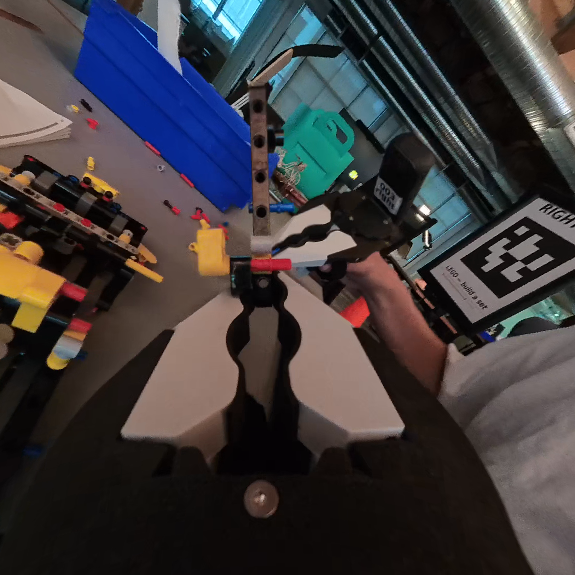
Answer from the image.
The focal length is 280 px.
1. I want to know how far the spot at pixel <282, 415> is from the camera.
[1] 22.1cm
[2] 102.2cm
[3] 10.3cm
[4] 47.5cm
1
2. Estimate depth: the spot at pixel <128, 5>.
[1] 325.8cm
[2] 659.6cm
1
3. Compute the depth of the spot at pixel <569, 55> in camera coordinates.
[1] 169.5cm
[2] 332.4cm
2
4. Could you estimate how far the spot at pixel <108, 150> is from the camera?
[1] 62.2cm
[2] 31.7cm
2
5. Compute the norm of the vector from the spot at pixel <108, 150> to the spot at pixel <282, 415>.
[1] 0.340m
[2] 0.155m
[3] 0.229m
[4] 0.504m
1
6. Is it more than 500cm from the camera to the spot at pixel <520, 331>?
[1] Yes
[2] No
2
